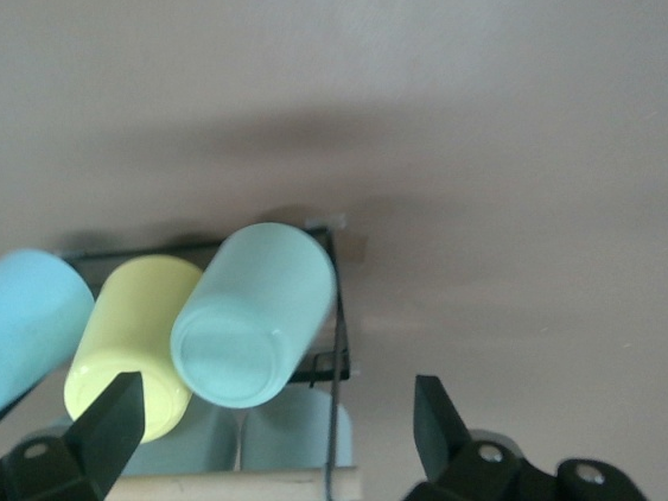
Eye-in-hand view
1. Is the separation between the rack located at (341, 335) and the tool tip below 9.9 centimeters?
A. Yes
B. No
B.
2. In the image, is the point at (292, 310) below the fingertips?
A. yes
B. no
B.
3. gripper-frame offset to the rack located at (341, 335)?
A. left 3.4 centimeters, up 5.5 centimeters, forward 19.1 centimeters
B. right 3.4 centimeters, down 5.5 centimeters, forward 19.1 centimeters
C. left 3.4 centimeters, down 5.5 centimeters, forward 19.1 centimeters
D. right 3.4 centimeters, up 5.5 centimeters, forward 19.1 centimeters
B.
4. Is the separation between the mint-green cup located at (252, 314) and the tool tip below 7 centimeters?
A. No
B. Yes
B.
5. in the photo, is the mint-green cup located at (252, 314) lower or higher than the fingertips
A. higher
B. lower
A.
